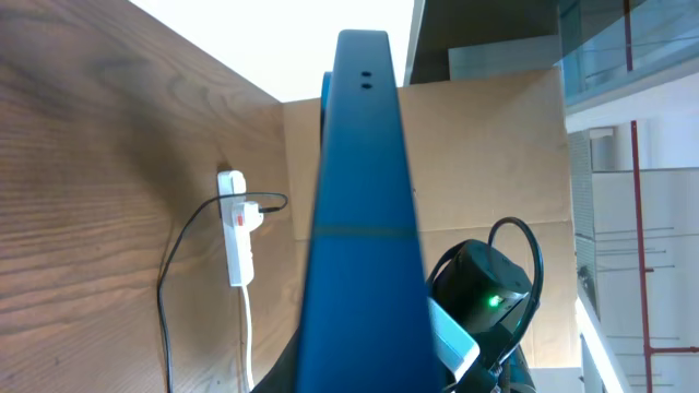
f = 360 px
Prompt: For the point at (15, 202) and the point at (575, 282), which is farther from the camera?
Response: the point at (575, 282)

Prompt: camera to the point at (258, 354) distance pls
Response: 706 millimetres

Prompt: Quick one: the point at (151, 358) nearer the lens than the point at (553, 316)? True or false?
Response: true

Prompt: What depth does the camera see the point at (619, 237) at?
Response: 2846 millimetres

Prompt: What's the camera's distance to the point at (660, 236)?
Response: 2782 millimetres

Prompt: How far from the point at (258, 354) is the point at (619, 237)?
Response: 3182 millimetres

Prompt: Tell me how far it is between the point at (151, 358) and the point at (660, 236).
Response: 3576 millimetres

